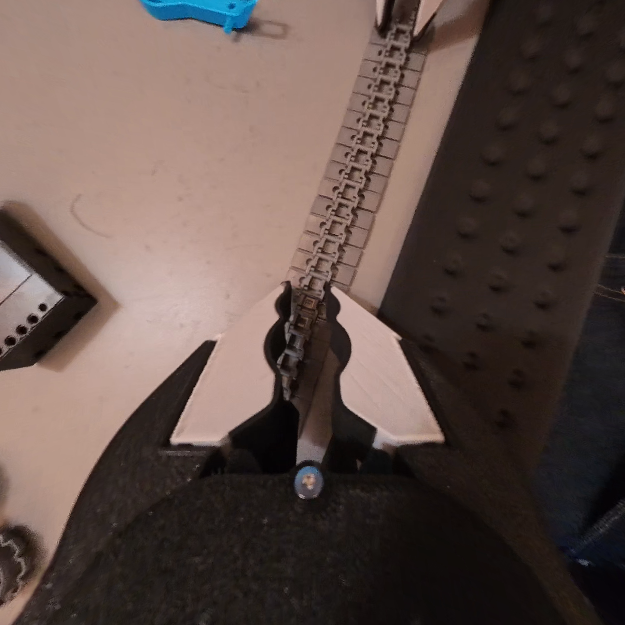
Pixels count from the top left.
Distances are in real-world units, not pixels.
- How far apart, point to point, are the point at column 493, row 208 and the point at column 387, row 382?
- ~5 inches
- How far apart, point to point, are the point at column 256, row 385 and the point at column 300, row 423?
- ~4 inches
- How far apart, point to point, are the point at column 42, row 7 and the point at column 489, row 536?
- ~15 inches
- How far does the point at column 593, row 485 lie from the point of view of this shot?
- ~8 inches
- hey which is further back, the point at column 489, row 536 or the point at column 493, row 208
- the point at column 493, row 208
